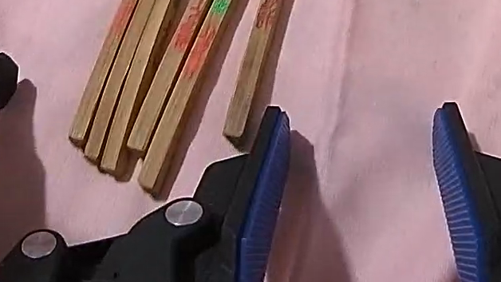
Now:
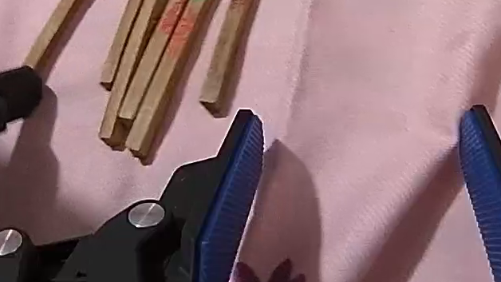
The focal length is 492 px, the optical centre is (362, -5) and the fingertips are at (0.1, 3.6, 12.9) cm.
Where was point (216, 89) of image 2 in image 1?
[242, 121]
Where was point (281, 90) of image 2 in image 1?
[316, 128]
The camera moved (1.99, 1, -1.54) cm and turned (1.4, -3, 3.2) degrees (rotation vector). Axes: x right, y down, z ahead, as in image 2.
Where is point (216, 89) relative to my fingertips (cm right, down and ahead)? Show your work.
Match in image 1: (242, 121)
Lens distortion: small
With the camera's turn undone = (242, 121) rotated by (-1.4, 3, -3.2) degrees = (276, 138)
Disparity in x = 276 − 216 = 60 px
Pixels from centre = 276 − 362 = -86 px
Depth = (focal length × move right − pixels from centre × move ahead) ÷ disparity = (492 × 1.99 − (-86) × (-1.54)) ÷ 60 = (979.08 − 132.44) ÷ 60 = 846.64 ÷ 60 = 14.1 cm
Right of the camera ≈ -4.4 cm
Down from the camera ≈ 2.8 cm
Offset = (right, down, depth) − fingertips = (-4.4, 2.8, 14.1) − (0.1, 3.6, 12.9) = (-4.5, -0.8, 1.2) cm
If I closed now, would that point be between the fingertips? maybe
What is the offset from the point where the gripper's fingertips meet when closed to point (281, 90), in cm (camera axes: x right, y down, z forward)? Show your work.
Match in image 1: (316, 128)
Lens distortion: small
With the camera's turn undone = (316, 128) rotated by (-1.4, 3, -3.2) degrees = (349, 142)
Disparity in x = 349 − 281 = 68 px
Pixels from centre = 349 − 362 = -13 px
Depth = (focal length × move right − pixels from centre × move ahead) ÷ disparity = (492 × 1.99 − (-13) × (-1.54)) ÷ 68 = (979.08 − 20.02) ÷ 68 = 959.06 ÷ 68 = 14.1 cm
Right of the camera = (x − centre x) × depth ÷ focal length = (281 − 362) × 14.1 ÷ 492 = -2.3 cm
Down from the camera = (y − centre y) × depth ÷ focal length = (90 − (-5)) × 14.1 ÷ 492 = 2.7 cm
Offset = (right, down, depth) − fingertips = (-2.3, 2.7, 14.1) − (0.1, 3.6, 12.9) = (-2.4, -0.9, 1.2) cm
If I closed now, would that point be between the fingertips? maybe
